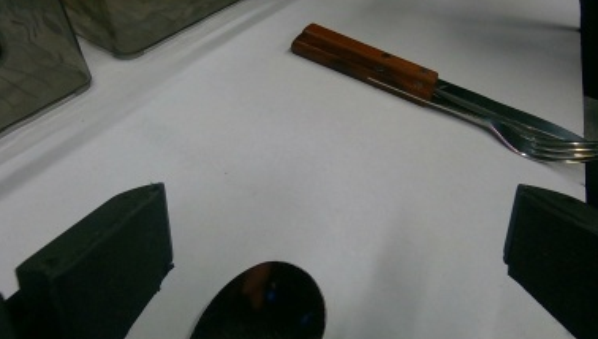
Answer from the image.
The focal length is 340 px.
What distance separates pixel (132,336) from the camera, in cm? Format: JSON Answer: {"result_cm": 11.5}
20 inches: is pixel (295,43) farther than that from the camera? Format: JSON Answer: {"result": false}
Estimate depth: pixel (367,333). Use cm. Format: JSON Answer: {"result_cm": 12.4}
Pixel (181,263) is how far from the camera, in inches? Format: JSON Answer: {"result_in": 5.3}
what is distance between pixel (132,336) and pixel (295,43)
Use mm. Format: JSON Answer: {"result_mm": 192}
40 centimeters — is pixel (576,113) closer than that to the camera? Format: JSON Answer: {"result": true}
